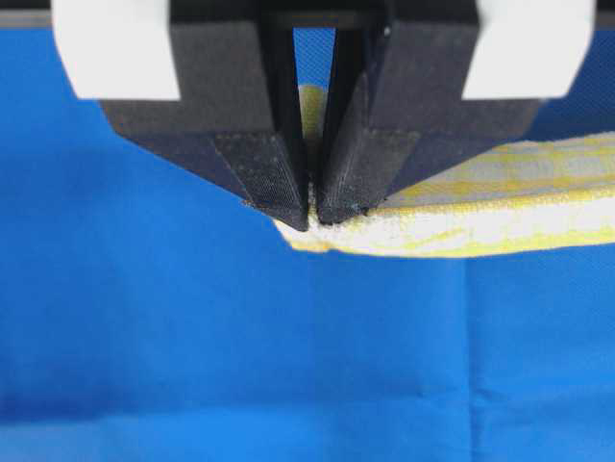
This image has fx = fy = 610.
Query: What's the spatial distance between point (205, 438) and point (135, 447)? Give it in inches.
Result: Approximately 1.6 in.
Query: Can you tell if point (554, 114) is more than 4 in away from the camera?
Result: Yes.
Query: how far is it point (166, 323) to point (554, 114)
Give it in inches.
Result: Approximately 7.7 in.
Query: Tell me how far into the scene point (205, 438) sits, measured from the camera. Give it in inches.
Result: Approximately 12.7 in.
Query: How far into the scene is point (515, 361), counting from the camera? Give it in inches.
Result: Approximately 11.3 in.
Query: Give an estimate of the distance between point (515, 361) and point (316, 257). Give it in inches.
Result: Approximately 4.2 in.
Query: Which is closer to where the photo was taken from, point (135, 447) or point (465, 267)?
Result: Point (465, 267).
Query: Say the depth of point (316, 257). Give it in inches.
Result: Approximately 10.7 in.
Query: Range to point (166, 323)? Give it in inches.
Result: Approximately 11.6 in.
